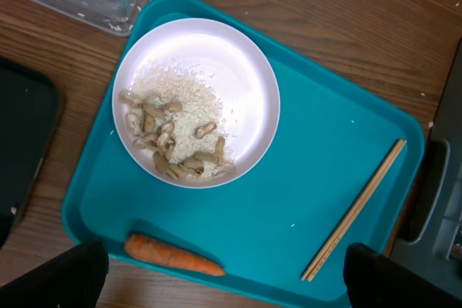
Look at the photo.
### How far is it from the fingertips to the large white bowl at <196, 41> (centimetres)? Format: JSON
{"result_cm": 27.0}

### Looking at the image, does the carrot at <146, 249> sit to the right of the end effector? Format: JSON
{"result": false}

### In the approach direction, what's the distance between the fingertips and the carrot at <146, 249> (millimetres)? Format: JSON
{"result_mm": 157}

